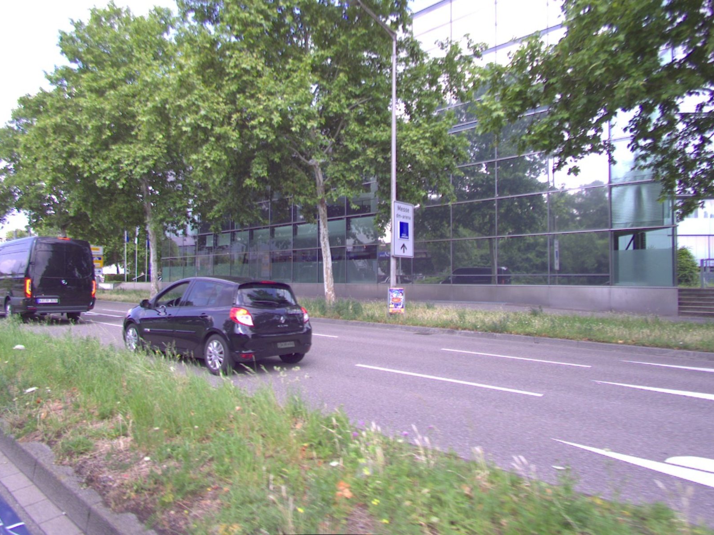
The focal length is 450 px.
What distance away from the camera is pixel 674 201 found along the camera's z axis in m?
19.1

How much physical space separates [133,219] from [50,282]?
21.6m

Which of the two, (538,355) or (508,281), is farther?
(508,281)

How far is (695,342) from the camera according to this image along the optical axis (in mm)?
10619

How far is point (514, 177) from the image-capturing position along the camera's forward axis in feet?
90.8

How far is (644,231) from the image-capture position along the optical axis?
1979 centimetres

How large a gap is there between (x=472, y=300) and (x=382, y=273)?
954 inches

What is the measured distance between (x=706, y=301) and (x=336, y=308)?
19254 mm

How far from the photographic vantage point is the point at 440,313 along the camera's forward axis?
14242 mm

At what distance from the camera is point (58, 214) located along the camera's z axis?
38.1m

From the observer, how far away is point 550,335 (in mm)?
11849

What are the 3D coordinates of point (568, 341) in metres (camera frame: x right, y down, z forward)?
(5.21, 1.78, 11.32)

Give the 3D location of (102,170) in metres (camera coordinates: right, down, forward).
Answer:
(-13.24, -4.91, 22.44)

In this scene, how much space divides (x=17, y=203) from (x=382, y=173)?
3144cm

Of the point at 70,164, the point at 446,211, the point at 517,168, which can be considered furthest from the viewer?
the point at 517,168

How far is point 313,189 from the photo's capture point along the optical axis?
21800 millimetres

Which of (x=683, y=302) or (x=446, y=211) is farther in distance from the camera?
(x=683, y=302)

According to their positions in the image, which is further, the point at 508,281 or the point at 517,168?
the point at 517,168

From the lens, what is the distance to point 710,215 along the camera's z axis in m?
18.5

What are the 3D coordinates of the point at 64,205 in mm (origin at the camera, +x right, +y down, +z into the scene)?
(-23756, -4904, 34796)

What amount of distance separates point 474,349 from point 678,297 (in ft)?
43.1

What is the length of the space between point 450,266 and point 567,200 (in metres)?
31.9

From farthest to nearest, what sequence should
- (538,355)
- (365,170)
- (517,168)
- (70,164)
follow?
(517,168)
(70,164)
(365,170)
(538,355)
